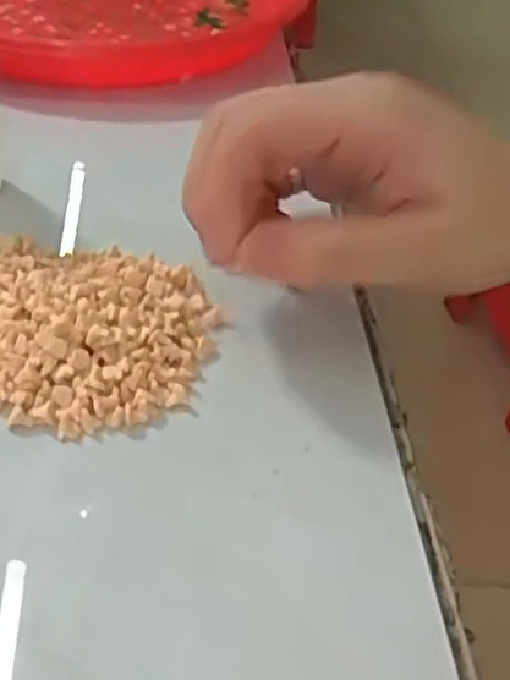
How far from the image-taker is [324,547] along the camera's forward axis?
21.8cm

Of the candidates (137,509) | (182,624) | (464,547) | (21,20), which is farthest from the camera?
(464,547)

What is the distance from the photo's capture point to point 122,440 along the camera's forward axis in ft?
0.753

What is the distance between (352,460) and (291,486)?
2.0 cm

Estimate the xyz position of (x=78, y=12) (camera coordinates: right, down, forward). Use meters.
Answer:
(-0.097, -0.180, 0.435)

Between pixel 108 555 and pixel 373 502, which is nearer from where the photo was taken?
pixel 108 555

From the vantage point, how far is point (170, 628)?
0.643 feet

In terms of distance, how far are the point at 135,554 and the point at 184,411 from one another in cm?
4.7

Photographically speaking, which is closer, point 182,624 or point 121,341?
point 182,624

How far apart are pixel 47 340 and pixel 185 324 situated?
0.046 meters

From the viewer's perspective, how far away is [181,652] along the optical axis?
19.1cm

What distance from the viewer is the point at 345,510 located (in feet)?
0.743

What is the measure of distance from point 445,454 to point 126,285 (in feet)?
3.960

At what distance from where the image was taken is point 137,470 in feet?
0.738

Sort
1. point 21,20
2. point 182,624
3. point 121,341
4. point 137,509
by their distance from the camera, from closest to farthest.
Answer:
1. point 182,624
2. point 137,509
3. point 121,341
4. point 21,20

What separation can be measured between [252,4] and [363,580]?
36.1 cm

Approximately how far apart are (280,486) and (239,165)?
89 millimetres

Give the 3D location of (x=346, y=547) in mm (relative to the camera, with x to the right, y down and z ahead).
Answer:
(24, 54, 219)

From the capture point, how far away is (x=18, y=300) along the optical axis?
0.249 metres

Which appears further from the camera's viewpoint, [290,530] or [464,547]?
[464,547]

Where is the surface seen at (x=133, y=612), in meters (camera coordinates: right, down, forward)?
(-0.029, 0.065, 0.197)

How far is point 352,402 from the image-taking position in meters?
0.251

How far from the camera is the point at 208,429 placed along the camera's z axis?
0.784ft
